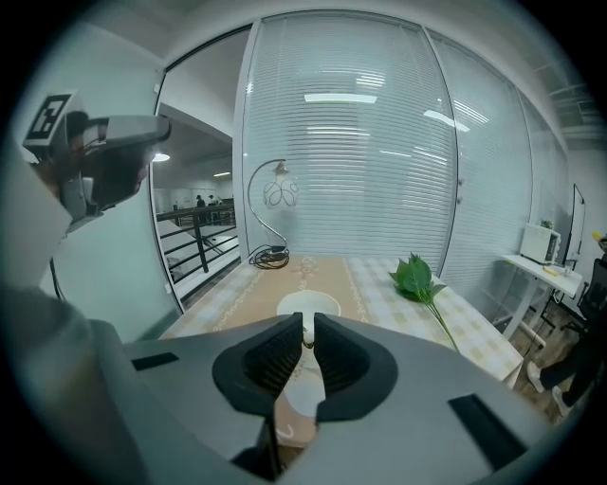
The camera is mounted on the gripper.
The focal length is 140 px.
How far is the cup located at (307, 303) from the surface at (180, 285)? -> approx. 179.6 cm
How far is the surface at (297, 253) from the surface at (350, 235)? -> approx. 25.9 cm
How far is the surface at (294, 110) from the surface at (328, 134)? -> approx. 19.9 cm
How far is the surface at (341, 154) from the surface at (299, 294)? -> approx. 56.8 cm
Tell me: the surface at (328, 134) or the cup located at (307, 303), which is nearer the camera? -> the cup located at (307, 303)
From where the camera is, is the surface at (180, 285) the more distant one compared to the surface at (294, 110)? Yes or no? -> yes
